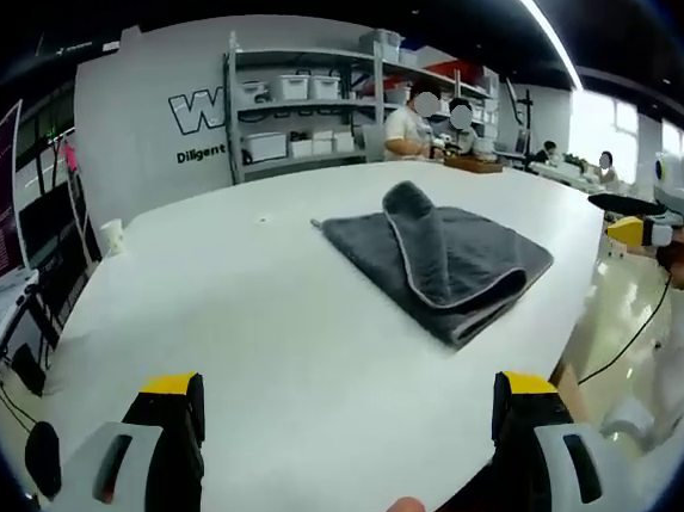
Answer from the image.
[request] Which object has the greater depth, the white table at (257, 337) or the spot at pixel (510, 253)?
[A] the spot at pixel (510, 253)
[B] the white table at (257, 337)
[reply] A
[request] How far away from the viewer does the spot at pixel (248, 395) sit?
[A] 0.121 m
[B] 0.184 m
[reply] B
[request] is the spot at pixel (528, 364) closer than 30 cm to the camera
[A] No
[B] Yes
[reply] B
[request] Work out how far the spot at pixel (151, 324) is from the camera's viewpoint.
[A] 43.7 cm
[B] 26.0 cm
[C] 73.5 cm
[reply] B
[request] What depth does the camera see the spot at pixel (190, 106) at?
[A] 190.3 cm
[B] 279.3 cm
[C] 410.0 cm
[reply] A
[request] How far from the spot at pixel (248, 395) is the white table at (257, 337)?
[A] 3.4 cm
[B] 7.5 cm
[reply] B
